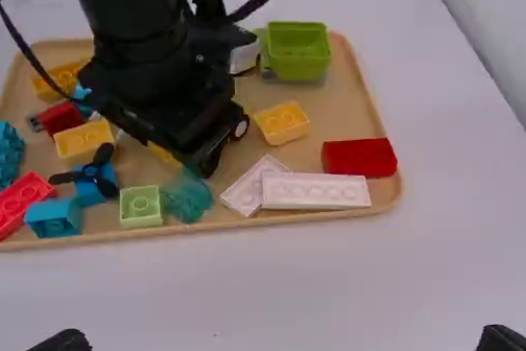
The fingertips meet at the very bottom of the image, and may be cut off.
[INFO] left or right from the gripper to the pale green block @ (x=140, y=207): left
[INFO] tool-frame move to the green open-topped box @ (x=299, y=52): 0.016 metres to the right, 0.021 metres up, 0.419 metres forward
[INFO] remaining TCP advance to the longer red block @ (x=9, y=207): 0.231 metres
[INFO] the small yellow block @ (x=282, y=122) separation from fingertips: 0.323 metres
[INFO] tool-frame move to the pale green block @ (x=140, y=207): 0.119 metres to the left, 0.080 metres down, 0.231 metres forward
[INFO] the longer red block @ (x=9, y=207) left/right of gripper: left
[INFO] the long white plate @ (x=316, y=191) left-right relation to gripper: right
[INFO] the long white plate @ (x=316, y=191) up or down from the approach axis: down
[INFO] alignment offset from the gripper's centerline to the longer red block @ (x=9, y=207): 0.229 metres to the left, 0.081 metres down
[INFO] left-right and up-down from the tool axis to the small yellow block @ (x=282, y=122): 0.002 metres to the left, 0.034 metres down
